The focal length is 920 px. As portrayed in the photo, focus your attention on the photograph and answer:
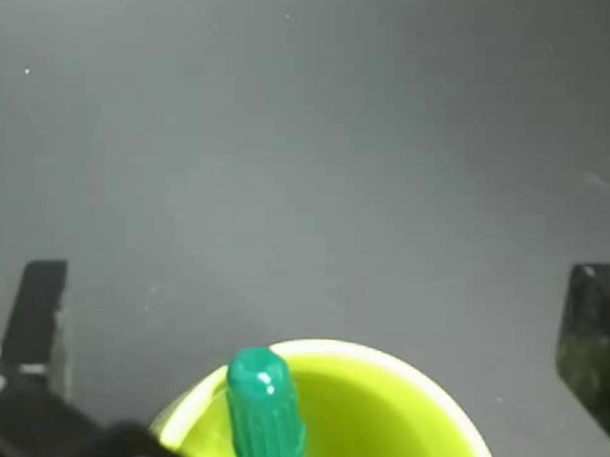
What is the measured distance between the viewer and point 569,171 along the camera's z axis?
1.184 ft

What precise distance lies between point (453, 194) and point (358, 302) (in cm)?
5.5

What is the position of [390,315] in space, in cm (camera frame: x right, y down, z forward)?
(2.8, 3.0, 33.2)

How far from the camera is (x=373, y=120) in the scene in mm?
348

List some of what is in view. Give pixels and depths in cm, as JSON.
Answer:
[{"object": "cup", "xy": [389, 423], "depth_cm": 24.8}]

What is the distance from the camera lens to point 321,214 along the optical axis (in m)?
0.335

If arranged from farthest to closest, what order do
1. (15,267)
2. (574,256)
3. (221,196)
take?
(574,256) → (221,196) → (15,267)

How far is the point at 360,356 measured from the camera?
0.733ft

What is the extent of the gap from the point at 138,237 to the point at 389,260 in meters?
0.090

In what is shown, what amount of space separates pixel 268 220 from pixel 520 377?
0.102 metres

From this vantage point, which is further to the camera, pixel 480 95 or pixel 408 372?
pixel 480 95

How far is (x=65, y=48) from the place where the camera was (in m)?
0.328

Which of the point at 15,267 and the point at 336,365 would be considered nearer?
the point at 336,365

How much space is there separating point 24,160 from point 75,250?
0.038 meters

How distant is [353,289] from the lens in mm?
331

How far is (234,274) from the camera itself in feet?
1.059

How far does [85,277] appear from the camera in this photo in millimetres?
310

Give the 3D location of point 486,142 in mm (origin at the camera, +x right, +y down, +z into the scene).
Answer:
(66, -32, 356)
